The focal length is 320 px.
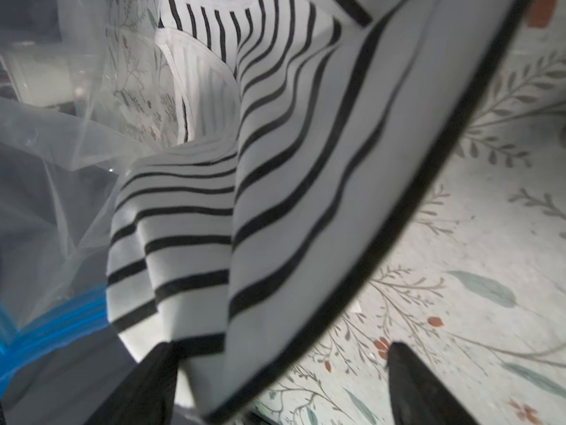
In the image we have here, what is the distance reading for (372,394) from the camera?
0.231 m

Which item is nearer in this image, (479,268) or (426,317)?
(479,268)

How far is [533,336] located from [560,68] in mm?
94

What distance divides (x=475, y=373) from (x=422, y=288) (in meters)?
0.042

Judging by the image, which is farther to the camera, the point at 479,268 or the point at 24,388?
the point at 24,388

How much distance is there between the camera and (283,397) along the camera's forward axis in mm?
374

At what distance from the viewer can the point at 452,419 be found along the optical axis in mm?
70

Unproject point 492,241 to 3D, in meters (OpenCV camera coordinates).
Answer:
(0.082, 0.010, 0.125)

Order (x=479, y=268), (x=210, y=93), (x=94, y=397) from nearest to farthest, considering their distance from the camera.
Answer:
(x=479, y=268), (x=210, y=93), (x=94, y=397)

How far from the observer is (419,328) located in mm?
173

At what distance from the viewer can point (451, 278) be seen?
0.146 metres

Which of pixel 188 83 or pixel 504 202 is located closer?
pixel 504 202

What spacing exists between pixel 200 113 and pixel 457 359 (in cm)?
23.4

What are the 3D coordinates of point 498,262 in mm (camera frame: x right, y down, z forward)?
(85, 18, 126)

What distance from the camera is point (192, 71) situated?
24.4cm

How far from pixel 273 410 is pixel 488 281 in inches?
14.27

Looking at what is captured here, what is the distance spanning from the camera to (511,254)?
12.1 centimetres

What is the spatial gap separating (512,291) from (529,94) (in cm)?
7.1

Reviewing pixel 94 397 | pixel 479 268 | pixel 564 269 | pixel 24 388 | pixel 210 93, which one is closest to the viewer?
pixel 564 269

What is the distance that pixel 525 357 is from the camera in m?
0.134

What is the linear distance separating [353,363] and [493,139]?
0.177 metres

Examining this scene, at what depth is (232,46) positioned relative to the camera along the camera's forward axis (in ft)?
0.642

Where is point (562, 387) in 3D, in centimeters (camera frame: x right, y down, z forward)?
(10.8, 6.2, 12.7)
